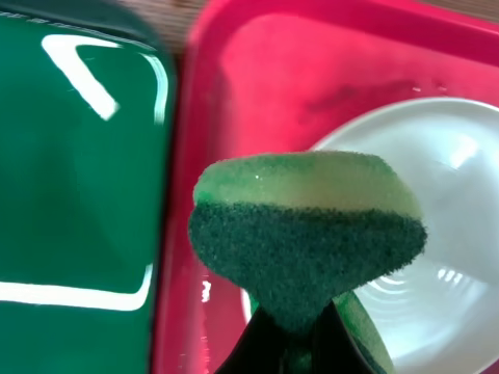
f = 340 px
Which half of the photo could be discarded by mistake without losing the part of the filmy plate at pixel (475, 162), right or left? left
Moving the filmy plate at pixel (475, 162) the least distance sideways to touch a side border, which border, left or right, would it touch? right
